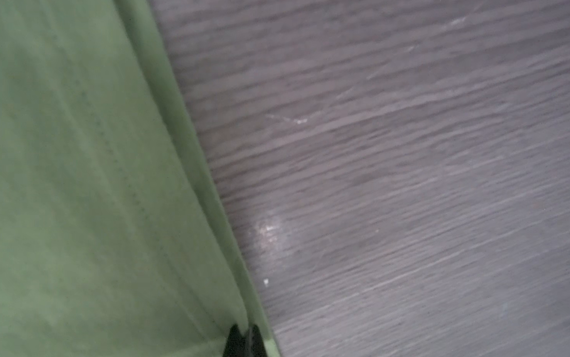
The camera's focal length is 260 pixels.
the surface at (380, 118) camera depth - 87 mm
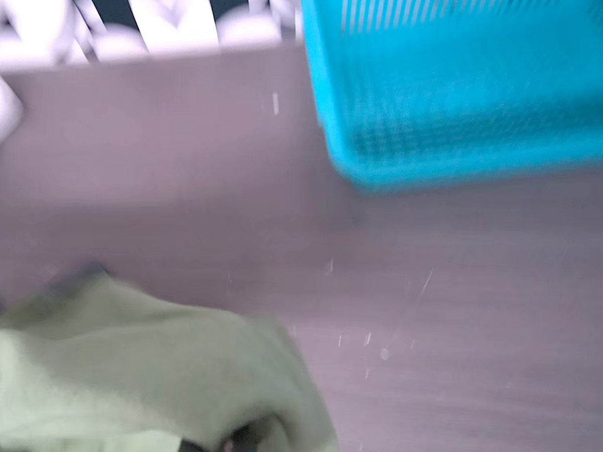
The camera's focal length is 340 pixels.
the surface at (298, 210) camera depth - 409 mm
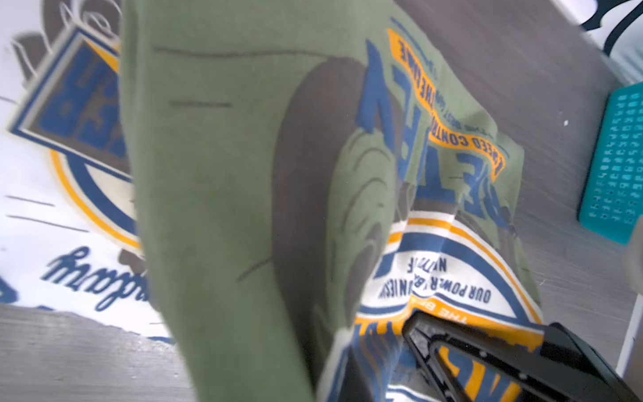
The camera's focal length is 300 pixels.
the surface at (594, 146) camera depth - 474 mm
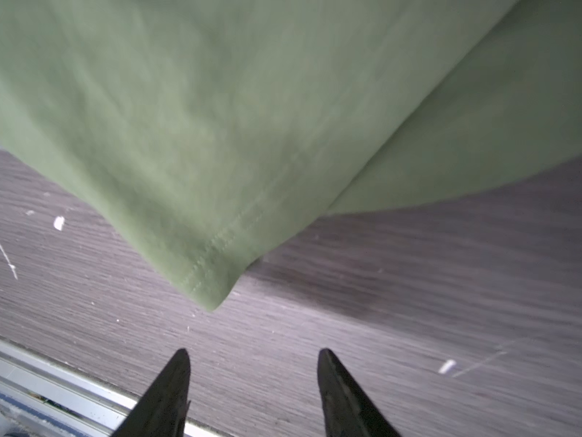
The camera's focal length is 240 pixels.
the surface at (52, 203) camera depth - 136 mm
